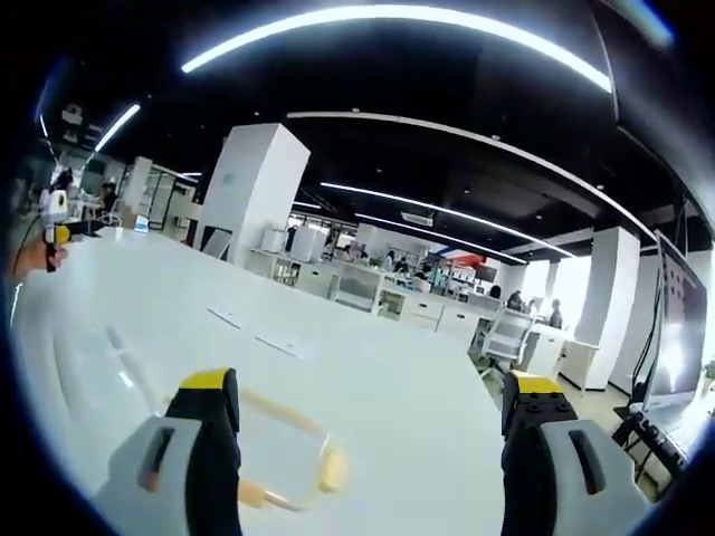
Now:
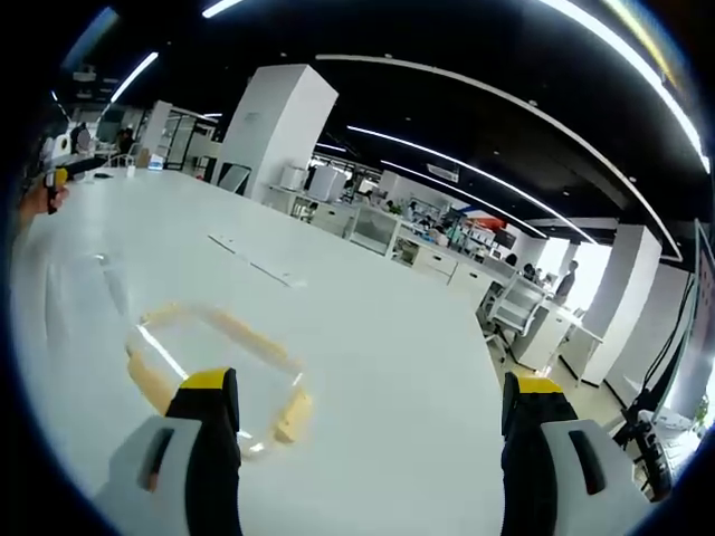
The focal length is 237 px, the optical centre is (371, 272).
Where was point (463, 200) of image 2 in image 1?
[439, 242]
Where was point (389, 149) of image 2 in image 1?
[363, 201]
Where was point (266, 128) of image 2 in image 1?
[244, 190]
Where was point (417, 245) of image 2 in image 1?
[401, 295]
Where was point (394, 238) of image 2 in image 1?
[379, 292]
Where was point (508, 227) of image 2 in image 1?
[488, 261]
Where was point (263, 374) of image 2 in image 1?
[295, 439]
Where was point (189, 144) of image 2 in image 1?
[169, 203]
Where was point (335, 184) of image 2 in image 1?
[316, 244]
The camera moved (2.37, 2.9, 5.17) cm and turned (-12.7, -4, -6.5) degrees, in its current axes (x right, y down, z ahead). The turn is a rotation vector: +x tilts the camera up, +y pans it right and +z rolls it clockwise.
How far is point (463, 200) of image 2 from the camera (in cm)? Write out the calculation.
In image 1: (439, 242)
Lens distortion: too large to triangulate
Estimated depth ≈ 554.6 cm
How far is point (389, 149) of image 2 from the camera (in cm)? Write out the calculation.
In image 1: (363, 201)
Lens distortion: too large to triangulate
Estimated depth ≈ 541.8 cm
